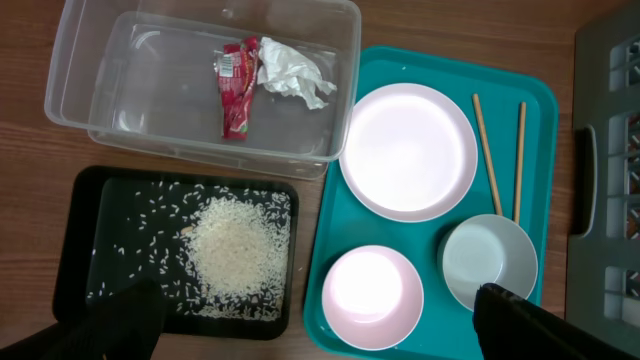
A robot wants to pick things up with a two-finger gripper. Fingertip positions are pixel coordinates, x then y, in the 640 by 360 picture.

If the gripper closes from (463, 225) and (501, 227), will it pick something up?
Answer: No

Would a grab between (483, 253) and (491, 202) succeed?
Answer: Yes

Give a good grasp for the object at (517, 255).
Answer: [[480, 246], [484, 207]]

